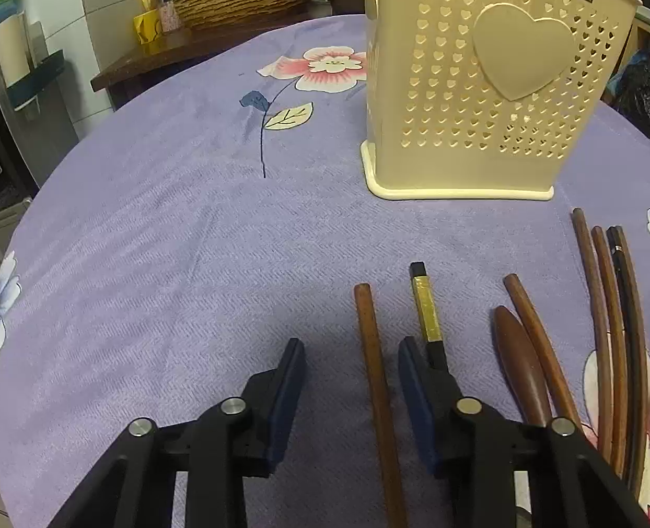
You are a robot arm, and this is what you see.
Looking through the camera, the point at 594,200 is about 18 cm away.
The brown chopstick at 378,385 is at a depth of 12 cm.
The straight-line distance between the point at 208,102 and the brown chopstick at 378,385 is 29 cm.
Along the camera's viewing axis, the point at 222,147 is 22 cm out.
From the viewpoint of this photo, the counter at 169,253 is 16 cm away.
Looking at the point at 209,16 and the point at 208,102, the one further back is the point at 209,16.
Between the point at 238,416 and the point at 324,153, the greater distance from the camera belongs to the point at 324,153.
